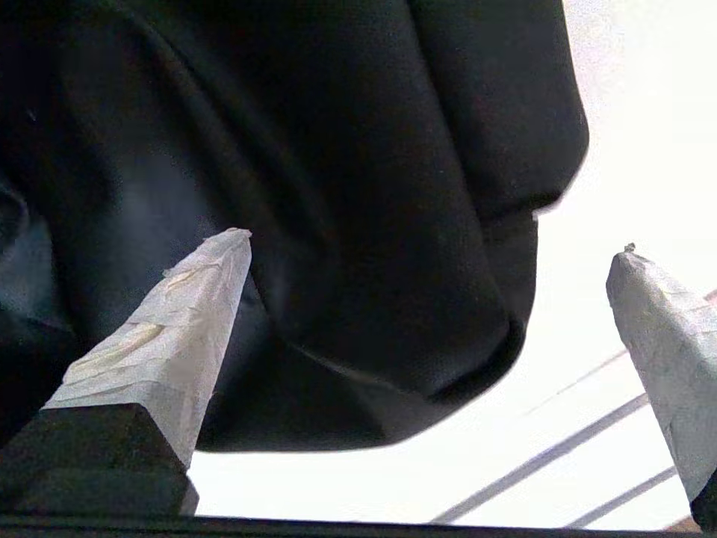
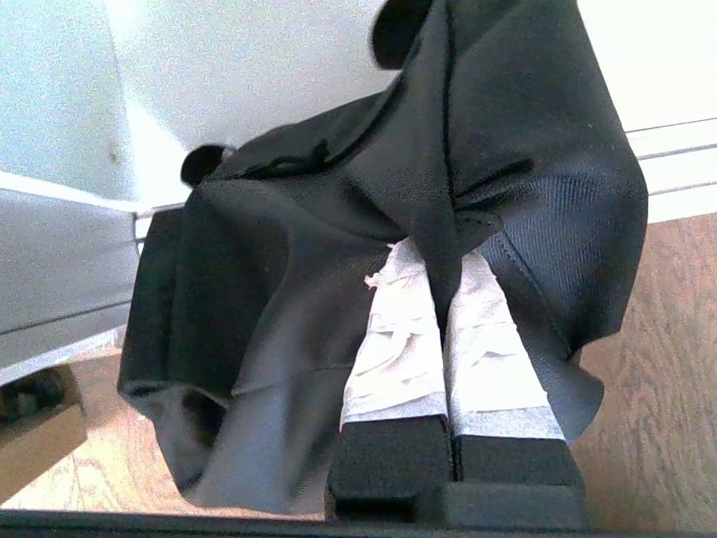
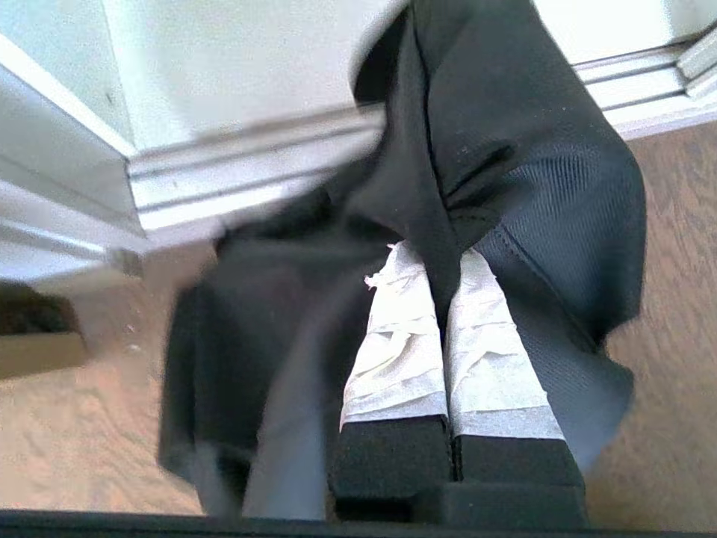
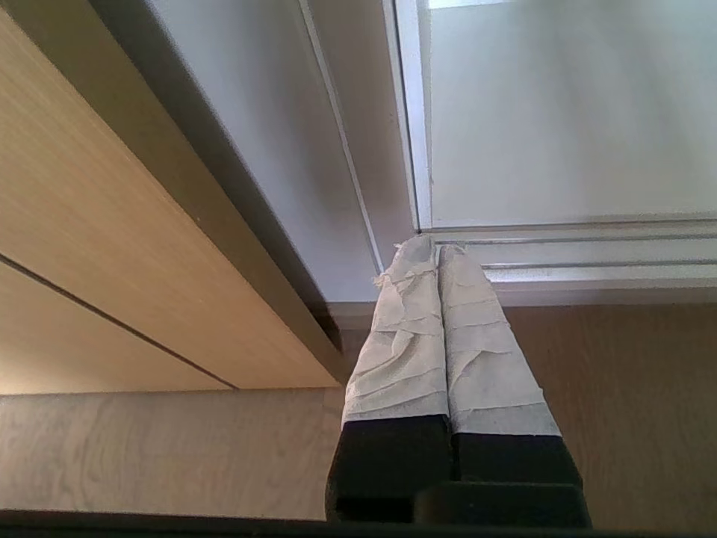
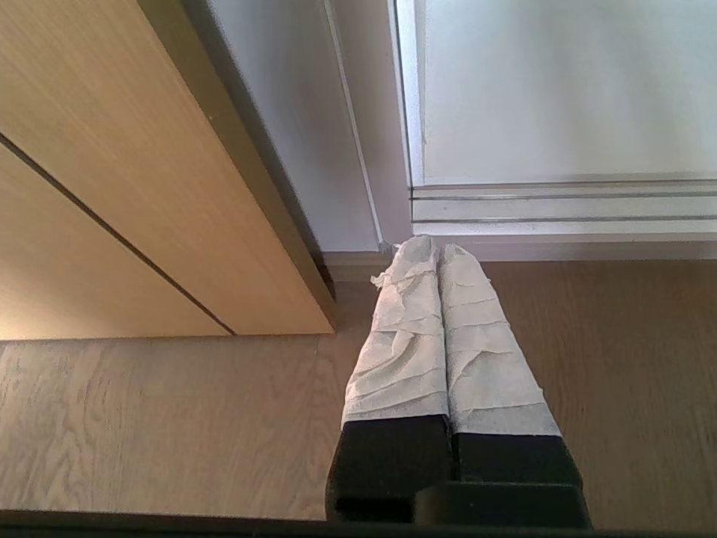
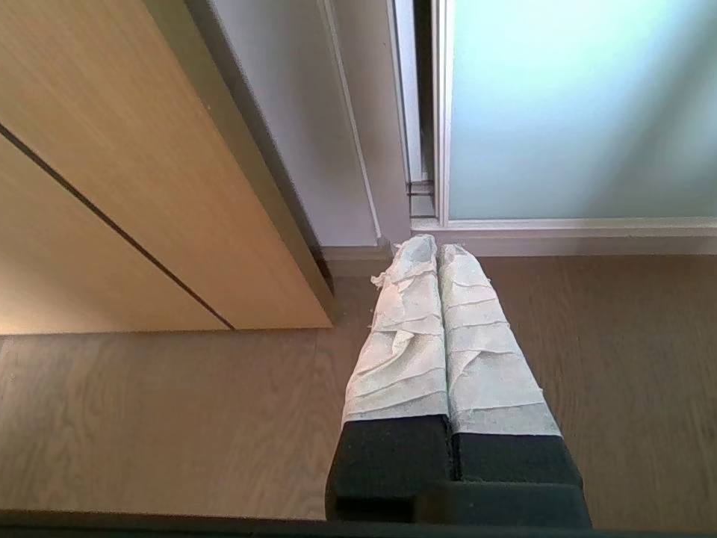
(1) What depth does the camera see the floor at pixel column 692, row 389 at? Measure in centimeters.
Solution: 64.7 centimeters
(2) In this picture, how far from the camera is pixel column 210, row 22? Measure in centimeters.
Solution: 39.6 centimeters
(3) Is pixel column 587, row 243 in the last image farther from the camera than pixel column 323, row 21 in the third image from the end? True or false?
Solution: True
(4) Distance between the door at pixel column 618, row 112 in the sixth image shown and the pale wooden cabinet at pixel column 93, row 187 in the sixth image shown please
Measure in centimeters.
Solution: 51.2 centimeters
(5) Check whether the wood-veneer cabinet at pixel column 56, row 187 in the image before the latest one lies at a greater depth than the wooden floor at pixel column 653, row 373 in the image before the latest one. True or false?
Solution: False
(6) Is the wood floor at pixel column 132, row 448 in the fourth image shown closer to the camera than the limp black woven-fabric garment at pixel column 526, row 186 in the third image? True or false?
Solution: False
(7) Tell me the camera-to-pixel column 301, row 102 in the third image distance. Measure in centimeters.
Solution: 63.5 centimeters
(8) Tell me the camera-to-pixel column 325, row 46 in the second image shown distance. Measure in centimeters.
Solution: 51.5 centimeters
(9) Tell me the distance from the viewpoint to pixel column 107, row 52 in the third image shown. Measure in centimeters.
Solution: 59.3 centimeters
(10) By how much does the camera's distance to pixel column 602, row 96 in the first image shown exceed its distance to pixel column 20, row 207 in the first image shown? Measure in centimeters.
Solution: 6.0 centimeters
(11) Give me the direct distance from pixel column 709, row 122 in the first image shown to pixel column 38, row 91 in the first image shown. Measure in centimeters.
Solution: 26.1 centimeters
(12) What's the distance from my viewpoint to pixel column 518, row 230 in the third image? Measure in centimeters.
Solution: 12.3 centimeters
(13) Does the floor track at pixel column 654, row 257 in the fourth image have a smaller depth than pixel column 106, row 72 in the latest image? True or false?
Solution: False
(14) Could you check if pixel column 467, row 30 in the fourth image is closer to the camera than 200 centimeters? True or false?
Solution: True
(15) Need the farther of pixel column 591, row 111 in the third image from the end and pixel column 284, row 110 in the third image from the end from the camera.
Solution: Pixel column 591, row 111 in the third image from the end
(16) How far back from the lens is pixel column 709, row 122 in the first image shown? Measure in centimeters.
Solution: 21.6 centimeters
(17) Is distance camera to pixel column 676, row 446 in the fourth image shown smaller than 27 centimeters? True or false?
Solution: False
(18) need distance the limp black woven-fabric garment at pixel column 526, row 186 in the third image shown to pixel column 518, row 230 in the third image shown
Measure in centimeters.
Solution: 1.1 centimeters
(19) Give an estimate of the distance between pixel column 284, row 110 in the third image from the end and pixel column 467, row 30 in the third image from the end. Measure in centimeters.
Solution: 67.2 centimeters
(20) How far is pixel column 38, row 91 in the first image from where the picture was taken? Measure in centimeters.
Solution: 14.2 centimeters
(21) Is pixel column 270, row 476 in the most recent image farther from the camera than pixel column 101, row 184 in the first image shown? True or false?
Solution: True
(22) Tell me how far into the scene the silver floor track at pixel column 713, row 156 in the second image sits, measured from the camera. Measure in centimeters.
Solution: 56.6 centimeters
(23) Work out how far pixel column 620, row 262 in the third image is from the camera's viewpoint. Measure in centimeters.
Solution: 13.1 centimeters
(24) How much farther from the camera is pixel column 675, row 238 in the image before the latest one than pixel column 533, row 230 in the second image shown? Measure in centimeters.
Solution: 56.4 centimeters
